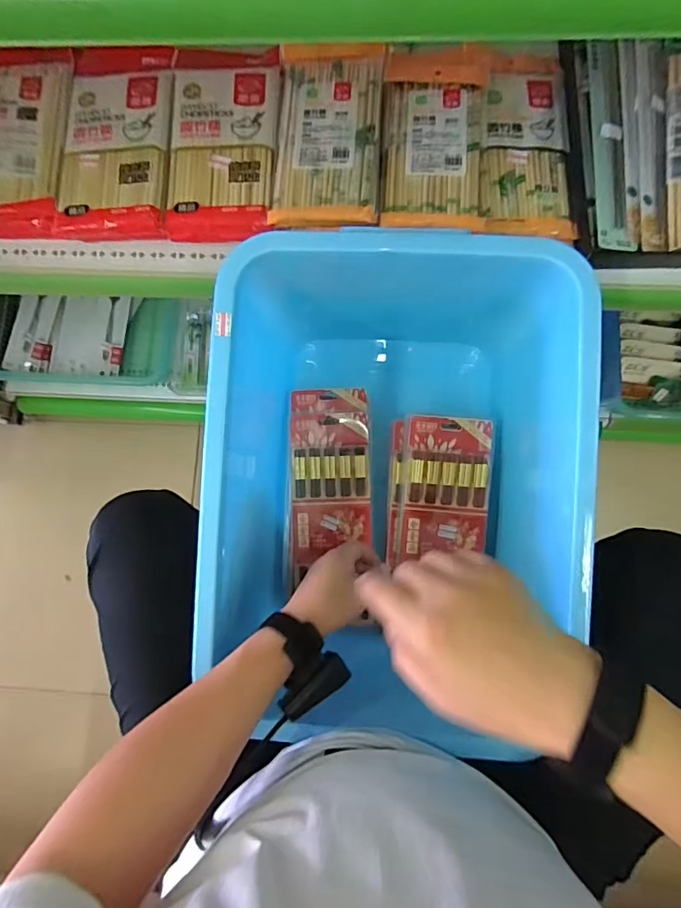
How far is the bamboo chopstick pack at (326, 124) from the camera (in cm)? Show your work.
Opposite edges: (331, 44), (323, 228)
Physical size: about 20.7 cm
Size in the image = sqrt((331 - 323)^2 + (228 - 44)^2) = 184 px
Focal length: about 480 px
Distance from the camera = focal length * physical size / size in the image = 480 * 20.7 / 184 = 54.0 cm
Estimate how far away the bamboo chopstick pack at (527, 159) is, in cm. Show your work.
Opposite edges: (527, 54), (527, 235)
Physical size: about 20.6 cm
Size in the image = 235 - 54 = 181 px
Distance from the camera = focal length * physical size / size in the image = 480 * 20.6 / 181 = 54.6 cm
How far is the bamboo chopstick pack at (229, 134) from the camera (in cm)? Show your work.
Opposite edges: (228, 50), (216, 242)
Physical size: about 22.3 cm
Size in the image = sqrt((228 - 216)^2 + (242 - 50)^2) = 192 px
Distance from the camera = focal length * physical size / size in the image = 480 * 22.3 / 192 = 55.8 cm
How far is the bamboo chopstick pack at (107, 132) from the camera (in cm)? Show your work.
Opposite edges: (127, 47), (107, 240)
Physical size: about 22.6 cm
Size in the image = sqrt((127 - 107)^2 + (240 - 47)^2) = 194 px
Distance from the camera = focal length * physical size / size in the image = 480 * 22.6 / 194 = 55.9 cm
